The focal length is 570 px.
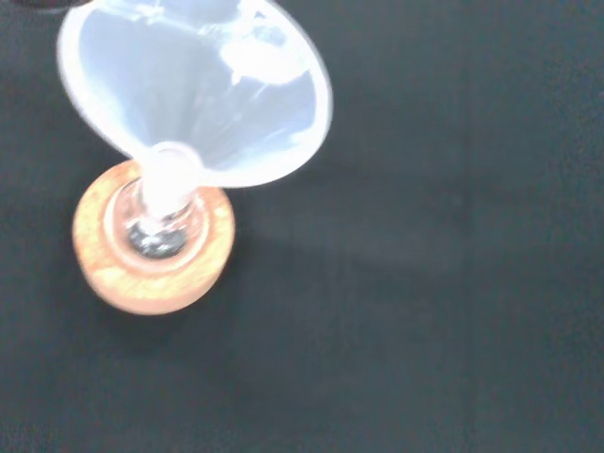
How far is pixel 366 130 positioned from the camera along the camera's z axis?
388mm

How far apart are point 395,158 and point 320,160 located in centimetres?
5.4

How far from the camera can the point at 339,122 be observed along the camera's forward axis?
0.384 metres

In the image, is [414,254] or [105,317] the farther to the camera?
[414,254]

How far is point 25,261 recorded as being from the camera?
0.303 m

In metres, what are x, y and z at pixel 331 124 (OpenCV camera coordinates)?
(0.018, -0.069, 0.382)

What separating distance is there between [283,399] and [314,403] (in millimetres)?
18

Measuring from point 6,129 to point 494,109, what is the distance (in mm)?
323

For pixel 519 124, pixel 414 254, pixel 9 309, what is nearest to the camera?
pixel 9 309

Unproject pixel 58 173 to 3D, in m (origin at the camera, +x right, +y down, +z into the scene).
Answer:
(-0.137, -0.030, 0.323)

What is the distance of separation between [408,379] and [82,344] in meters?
0.181

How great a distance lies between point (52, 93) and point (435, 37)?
0.269 metres

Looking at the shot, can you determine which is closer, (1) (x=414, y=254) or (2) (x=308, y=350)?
(2) (x=308, y=350)

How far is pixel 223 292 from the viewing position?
32.5 cm

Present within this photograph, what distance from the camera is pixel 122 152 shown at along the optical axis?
1.107 feet

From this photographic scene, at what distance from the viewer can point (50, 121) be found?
0.331 metres

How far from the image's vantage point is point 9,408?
10.97 inches

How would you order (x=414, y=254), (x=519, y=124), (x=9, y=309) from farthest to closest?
(x=519, y=124) → (x=414, y=254) → (x=9, y=309)

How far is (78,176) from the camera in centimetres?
32.5

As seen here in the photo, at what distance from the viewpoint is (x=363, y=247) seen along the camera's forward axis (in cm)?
35.9

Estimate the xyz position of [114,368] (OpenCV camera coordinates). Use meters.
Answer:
(-0.097, 0.072, 0.297)

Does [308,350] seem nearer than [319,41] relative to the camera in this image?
Yes

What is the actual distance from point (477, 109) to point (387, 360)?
198 mm
